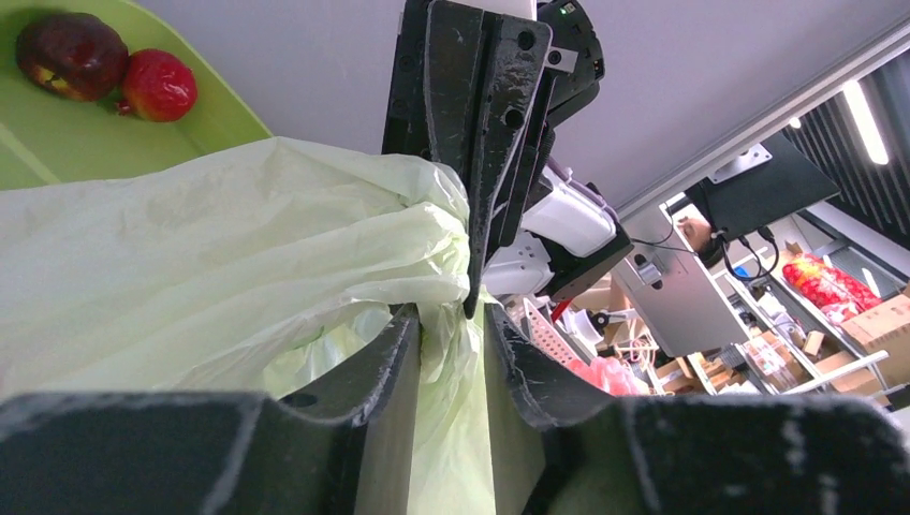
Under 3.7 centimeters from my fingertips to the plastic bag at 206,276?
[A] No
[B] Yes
A
